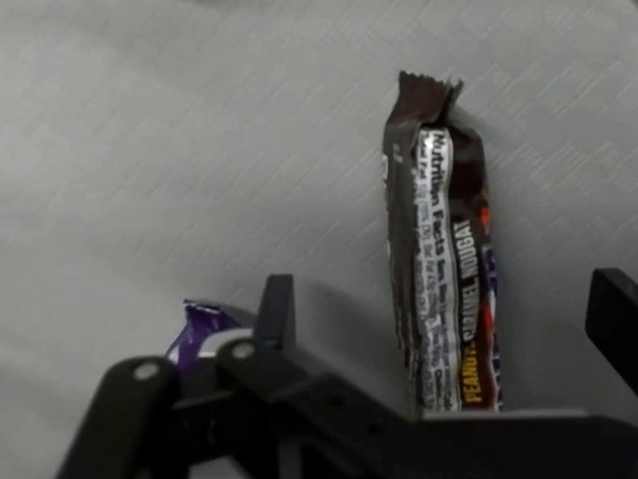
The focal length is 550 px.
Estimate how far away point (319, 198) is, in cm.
17.5
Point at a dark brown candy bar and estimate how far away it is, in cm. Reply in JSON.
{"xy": [435, 173], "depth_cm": 13.9}
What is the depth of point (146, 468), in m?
0.09
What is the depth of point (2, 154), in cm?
17.6
